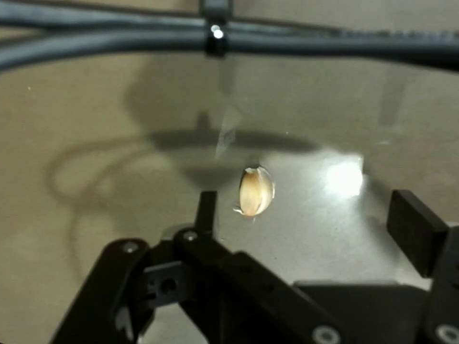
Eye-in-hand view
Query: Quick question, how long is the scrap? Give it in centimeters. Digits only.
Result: 3.2
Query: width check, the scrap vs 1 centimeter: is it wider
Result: yes
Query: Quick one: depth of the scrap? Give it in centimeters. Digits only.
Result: 20.8
